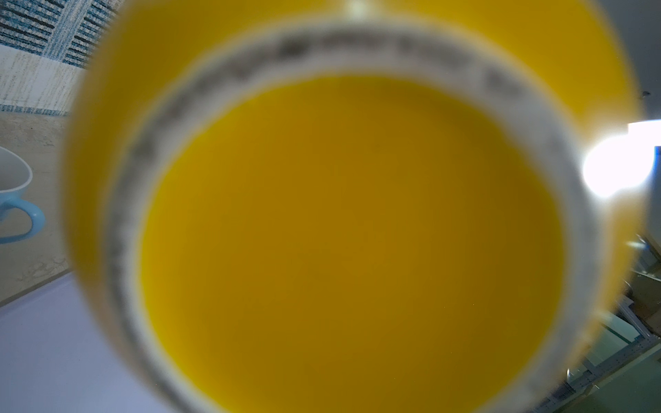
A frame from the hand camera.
I need to know: is point (91,40) nearer the camera than point (45,340) is? No
How far is point (43,367) from where the picture was taken? It's about 0.250m away.
How much is the distance from point (91,40) to point (43,367)? About 0.580m.
Which is at a greater distance from the camera, point (65,112) or point (53,367)? It would be point (65,112).
Need depth of point (51,384) from the camera. 0.245m.
